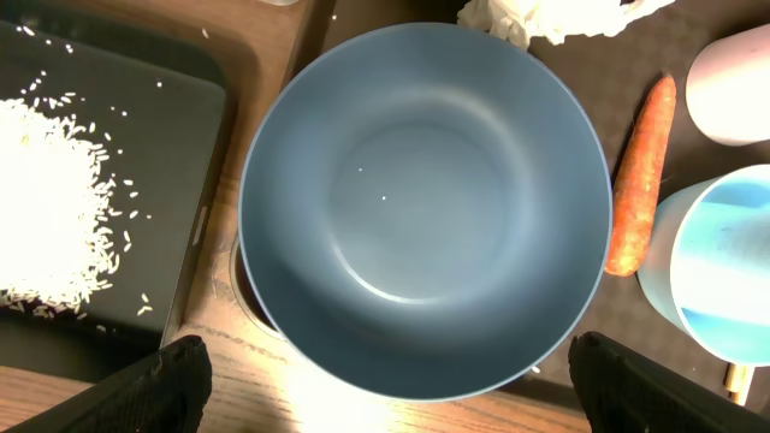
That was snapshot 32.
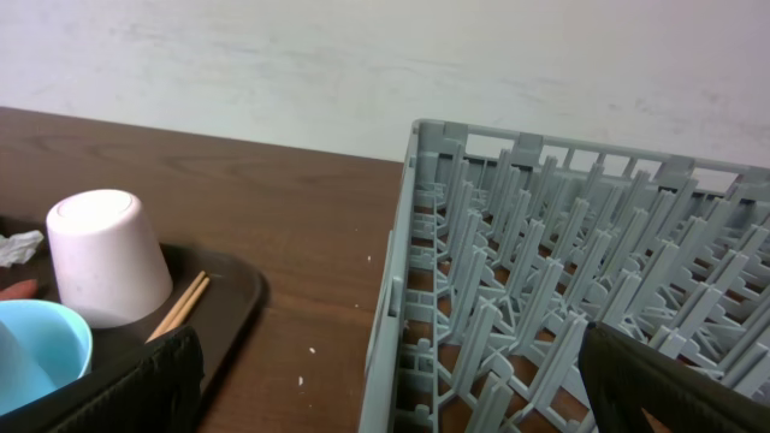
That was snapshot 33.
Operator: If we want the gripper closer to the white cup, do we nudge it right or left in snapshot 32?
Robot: Right.
